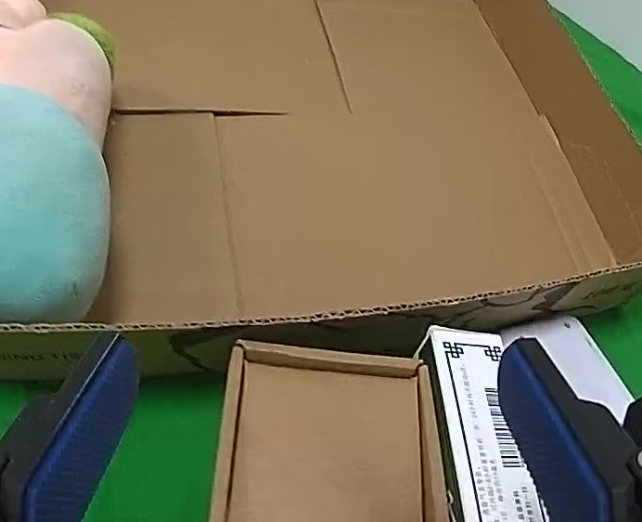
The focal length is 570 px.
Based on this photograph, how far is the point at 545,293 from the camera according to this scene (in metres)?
0.272

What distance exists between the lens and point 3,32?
234 millimetres

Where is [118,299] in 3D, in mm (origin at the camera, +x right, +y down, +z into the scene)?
(-101, 21, 275)

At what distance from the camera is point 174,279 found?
11.39 inches

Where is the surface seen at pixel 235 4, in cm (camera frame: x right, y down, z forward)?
(-7.0, -20.6, 42.4)

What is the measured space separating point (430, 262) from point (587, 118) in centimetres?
17.8

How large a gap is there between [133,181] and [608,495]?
11.77 inches

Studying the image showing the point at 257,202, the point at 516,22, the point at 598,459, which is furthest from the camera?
the point at 516,22

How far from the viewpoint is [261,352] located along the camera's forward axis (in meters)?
0.220

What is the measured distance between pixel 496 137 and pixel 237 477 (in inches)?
12.68

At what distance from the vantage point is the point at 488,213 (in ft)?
1.209

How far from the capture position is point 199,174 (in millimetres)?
331

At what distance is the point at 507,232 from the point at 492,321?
3.78 inches

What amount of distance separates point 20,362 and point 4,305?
41 mm

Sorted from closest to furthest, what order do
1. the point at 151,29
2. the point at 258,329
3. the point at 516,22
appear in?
the point at 258,329, the point at 151,29, the point at 516,22

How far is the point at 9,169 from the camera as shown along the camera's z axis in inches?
7.78

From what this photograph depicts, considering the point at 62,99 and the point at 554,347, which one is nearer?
the point at 62,99

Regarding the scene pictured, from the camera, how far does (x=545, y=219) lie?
1.238 ft

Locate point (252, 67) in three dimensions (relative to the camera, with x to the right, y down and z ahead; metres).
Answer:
(-0.049, -0.138, 0.390)

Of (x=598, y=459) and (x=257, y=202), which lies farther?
(x=257, y=202)

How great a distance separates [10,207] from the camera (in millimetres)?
194

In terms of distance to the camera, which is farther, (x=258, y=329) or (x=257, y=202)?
(x=257, y=202)

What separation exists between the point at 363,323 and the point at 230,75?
0.221 m
